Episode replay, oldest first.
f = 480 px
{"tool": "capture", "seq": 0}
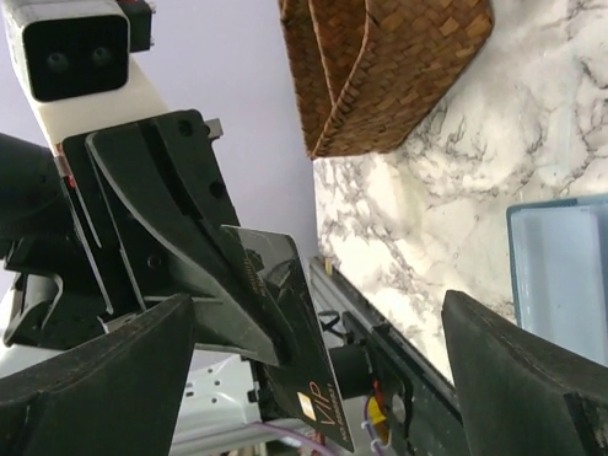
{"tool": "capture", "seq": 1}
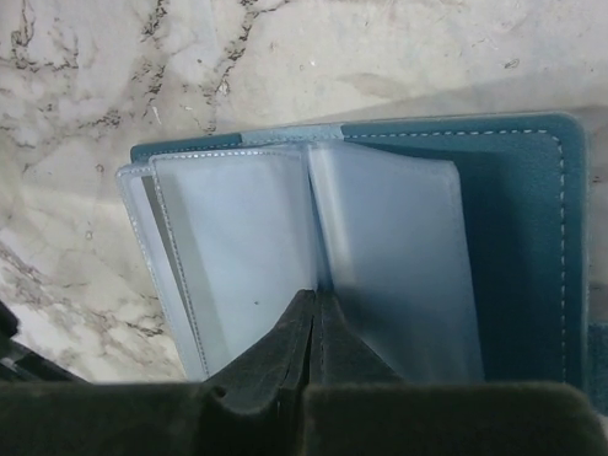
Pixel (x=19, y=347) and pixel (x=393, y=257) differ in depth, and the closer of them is pixel (x=393, y=257).
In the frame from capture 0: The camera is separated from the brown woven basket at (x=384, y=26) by 270 millimetres.
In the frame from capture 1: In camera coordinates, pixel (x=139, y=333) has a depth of 247 millimetres.
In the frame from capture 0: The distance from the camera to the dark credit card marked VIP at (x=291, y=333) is 174 millimetres.
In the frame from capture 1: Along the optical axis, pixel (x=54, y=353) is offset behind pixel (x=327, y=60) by 210 millimetres.
